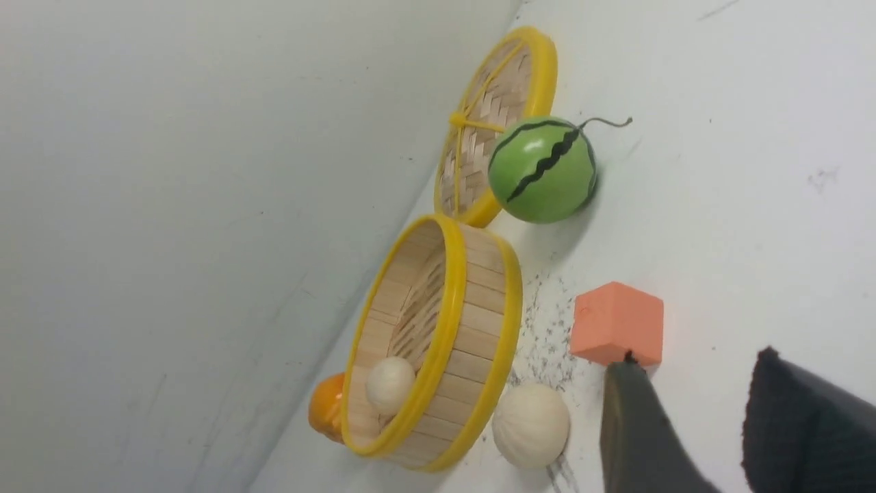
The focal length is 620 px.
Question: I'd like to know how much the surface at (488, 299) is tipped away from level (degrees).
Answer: 89

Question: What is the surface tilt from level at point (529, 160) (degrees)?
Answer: 47

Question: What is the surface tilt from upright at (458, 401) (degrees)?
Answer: 3

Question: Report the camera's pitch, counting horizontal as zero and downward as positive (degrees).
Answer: 20

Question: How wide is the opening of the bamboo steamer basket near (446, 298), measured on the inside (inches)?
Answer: 8.3

